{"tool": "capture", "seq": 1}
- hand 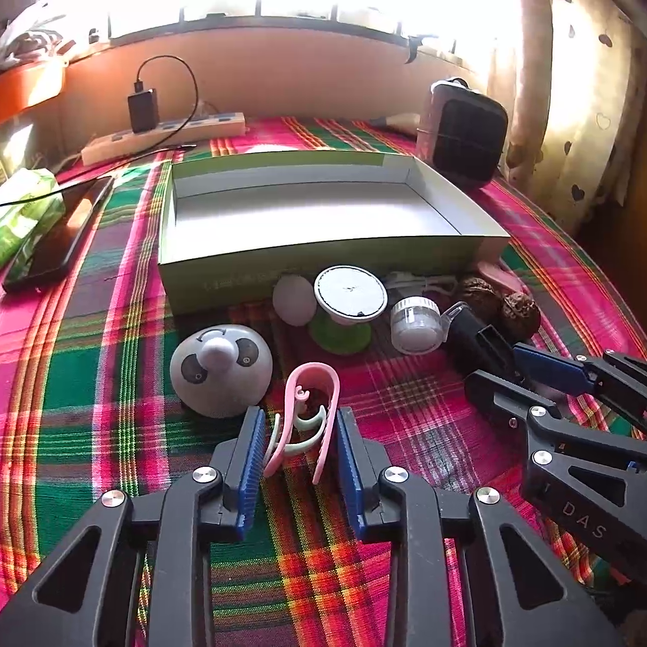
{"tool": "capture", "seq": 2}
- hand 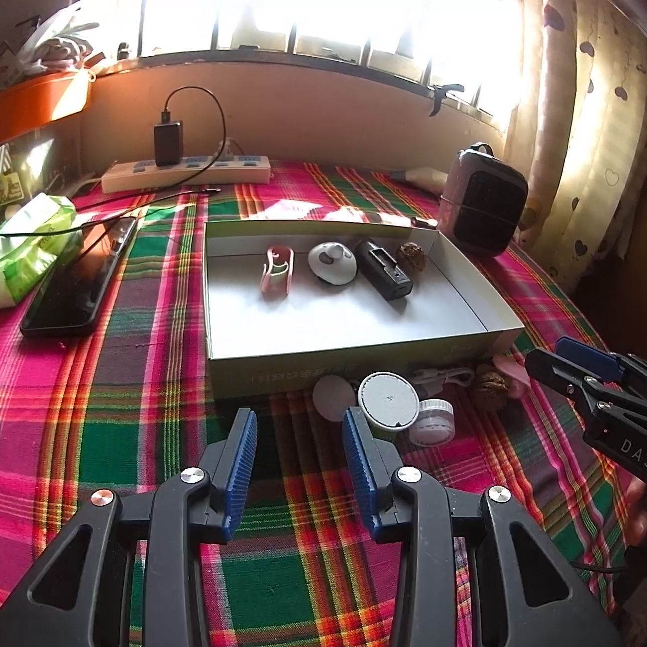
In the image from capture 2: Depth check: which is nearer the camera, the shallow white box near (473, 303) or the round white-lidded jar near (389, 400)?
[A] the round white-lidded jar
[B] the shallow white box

[A]

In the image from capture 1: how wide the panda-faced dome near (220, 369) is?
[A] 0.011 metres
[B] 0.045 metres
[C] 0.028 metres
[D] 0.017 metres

[B]

